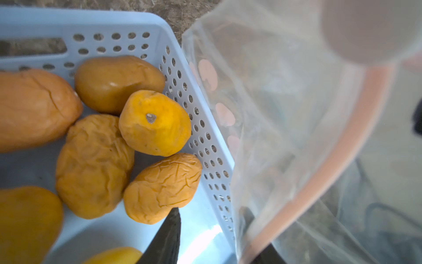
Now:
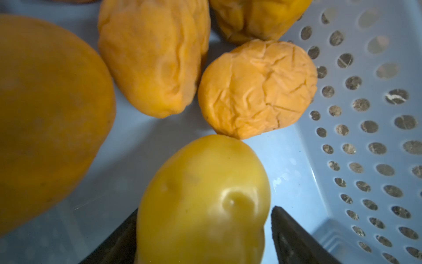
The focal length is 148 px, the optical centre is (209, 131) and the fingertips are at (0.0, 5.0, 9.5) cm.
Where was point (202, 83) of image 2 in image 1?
[124, 198]
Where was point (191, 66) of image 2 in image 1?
[117, 189]
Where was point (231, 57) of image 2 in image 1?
[137, 184]
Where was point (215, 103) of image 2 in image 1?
[132, 209]
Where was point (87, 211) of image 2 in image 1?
out of view
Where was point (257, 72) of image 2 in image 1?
[152, 191]
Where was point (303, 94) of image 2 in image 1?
[186, 190]
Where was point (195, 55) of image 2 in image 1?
[119, 181]
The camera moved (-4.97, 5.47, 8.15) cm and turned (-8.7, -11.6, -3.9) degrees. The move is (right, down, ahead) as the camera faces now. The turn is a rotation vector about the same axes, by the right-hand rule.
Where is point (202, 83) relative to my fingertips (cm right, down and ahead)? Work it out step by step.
Match in image 1: (124, 198)
Lens distortion: small, but non-square pixels can throw off triangulation
Estimated depth ≈ 8.3 cm
Right of the camera ≈ -0.4 cm
Down from the camera ≈ -2.5 cm
From the fingertips = (right, down, depth) - fingertips = (-0.4, -2.5, 8.3) - (0.0, 5.0, 9.5) = (-0.4, -7.5, -1.2) cm
Between the fingers? no
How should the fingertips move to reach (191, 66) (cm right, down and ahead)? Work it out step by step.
Match in image 1: (117, 189)
Lens distortion: small, but non-square pixels can throw off triangulation
Estimated depth ≈ 7.8 cm
Right of the camera ≈ -0.9 cm
Down from the camera ≈ -3.2 cm
From the fingertips = (right, down, depth) - fingertips = (-0.9, -3.2, 7.8) - (0.0, 5.0, 9.5) = (-0.9, -8.2, -1.7) cm
Between the fingers? no
